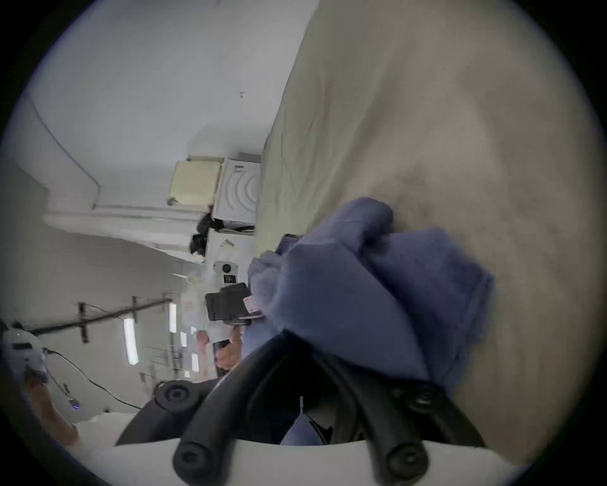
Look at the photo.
Which of these two is further from the camera: the point at <357, 117>, the point at <161, 323>?
The point at <161, 323>
From the camera's point of view, how much farther is the point at <165, 365> than the point at <397, 104>?
About 182.5cm
What distance separates the point at <297, 158> from the camera?
About 25.3cm
